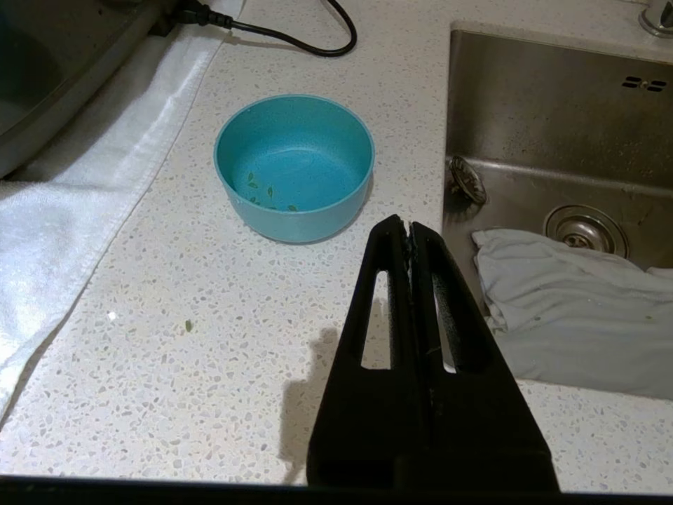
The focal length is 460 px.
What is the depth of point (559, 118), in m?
0.594
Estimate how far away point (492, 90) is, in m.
0.570
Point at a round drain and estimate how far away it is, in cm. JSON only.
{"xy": [581, 226], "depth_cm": 64.3}
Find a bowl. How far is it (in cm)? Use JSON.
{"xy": [294, 146], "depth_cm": 36.8}
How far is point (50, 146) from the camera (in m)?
0.363
